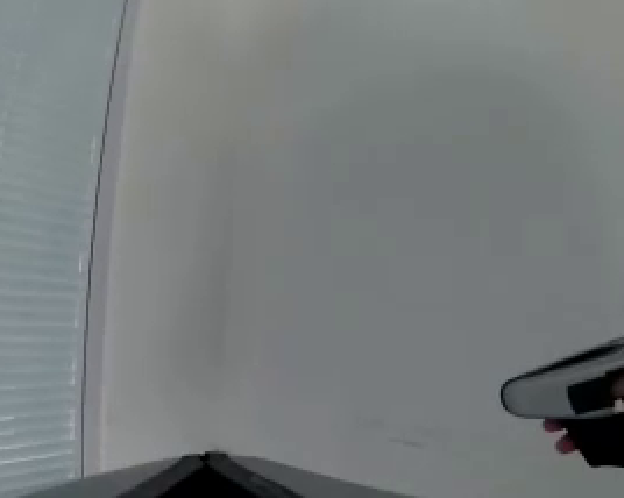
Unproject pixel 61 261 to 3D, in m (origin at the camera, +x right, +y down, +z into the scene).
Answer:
(-0.344, 0.011, 0.405)

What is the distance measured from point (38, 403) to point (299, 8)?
928 millimetres

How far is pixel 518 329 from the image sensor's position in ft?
1.516

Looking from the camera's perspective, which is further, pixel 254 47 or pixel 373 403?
pixel 254 47

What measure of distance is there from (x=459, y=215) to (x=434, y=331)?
16.9 centimetres

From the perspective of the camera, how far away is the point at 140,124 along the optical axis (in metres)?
0.532

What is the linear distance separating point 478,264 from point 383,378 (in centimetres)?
21.2

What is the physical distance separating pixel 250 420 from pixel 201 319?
21.5 centimetres

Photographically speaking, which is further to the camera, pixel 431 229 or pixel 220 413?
pixel 220 413

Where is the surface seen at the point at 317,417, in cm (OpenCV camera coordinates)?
(2.1, 27.8, 55.8)

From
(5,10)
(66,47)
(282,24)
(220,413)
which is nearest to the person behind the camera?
(5,10)

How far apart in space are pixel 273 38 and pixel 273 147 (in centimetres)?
28.4

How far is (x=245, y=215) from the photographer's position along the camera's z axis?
712 millimetres

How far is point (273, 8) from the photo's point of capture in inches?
30.86

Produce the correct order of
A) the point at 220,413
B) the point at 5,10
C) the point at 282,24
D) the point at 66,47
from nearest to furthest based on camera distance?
the point at 5,10 → the point at 66,47 → the point at 220,413 → the point at 282,24

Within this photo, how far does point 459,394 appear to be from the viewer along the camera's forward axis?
47.4 cm

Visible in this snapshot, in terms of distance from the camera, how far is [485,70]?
1.793 ft

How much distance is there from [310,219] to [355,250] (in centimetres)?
10.1

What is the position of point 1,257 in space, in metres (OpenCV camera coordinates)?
(-0.385, 0.001, 0.328)

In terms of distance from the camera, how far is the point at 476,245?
0.510 m

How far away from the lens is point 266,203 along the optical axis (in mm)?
691

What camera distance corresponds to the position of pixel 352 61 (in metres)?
0.660

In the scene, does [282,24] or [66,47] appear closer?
[66,47]
